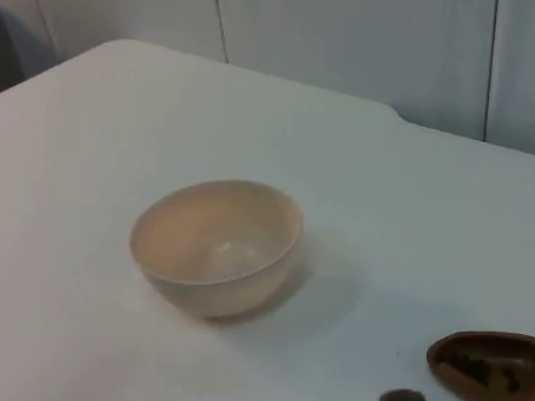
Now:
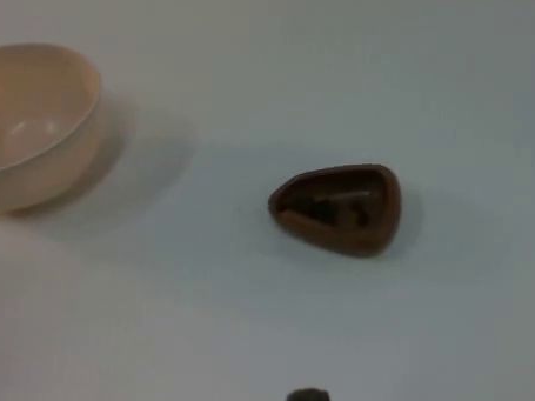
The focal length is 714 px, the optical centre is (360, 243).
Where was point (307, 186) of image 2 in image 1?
[466, 344]
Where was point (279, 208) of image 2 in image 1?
[436, 360]
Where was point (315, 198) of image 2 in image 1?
[471, 357]
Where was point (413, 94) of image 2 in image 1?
out of view
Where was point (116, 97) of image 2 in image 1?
[307, 233]
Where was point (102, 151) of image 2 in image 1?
[288, 278]
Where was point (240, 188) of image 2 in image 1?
[402, 334]
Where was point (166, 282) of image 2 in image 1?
out of view
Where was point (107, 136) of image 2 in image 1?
[294, 266]
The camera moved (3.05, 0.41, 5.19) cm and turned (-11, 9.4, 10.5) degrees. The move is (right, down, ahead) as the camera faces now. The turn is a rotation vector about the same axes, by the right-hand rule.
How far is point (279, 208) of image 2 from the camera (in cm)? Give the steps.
Match in image 1: (436, 360)
Lens distortion: small
With the camera's turn undone = (436, 360) rotated by (11, -9.4, -10.5) degrees = (326, 217)
Disparity in x = 326 - 279 = 47 px
Pixels from centre = 326 - 360 = -34 px
Depth = (focal length * move right - pixels from centre * move ahead) / disparity = (714 * 3.05 - (-34) * 5.19) / 47 = (2177.7 - (-176.46)) / 47 = 2354.16 / 47 = 50.1 cm
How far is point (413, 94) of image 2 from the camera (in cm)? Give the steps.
Match in image 1: out of view, so can't triangulate
Depth by eye ≈ 60.6 cm
